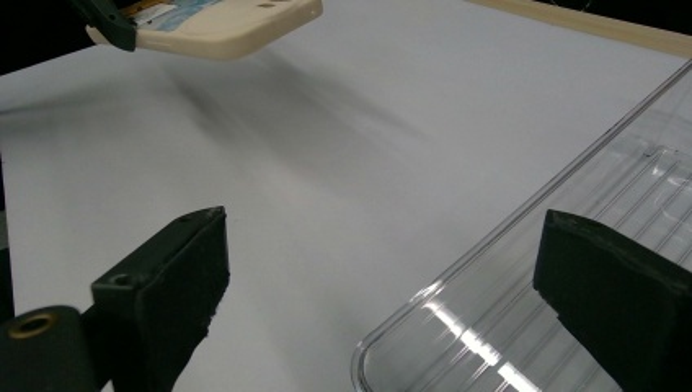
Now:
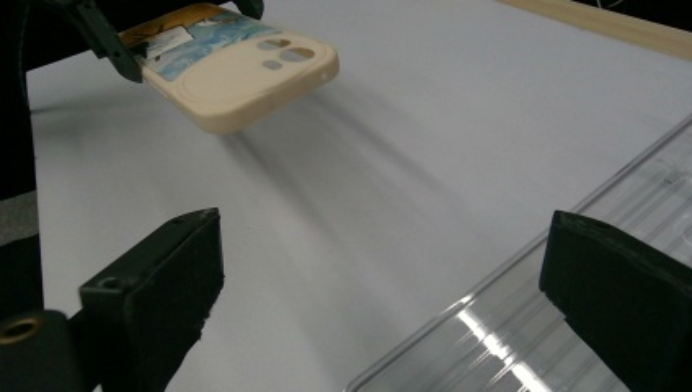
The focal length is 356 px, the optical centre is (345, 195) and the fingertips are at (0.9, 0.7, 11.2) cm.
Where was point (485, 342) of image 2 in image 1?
[463, 338]
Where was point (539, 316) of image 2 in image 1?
[517, 308]
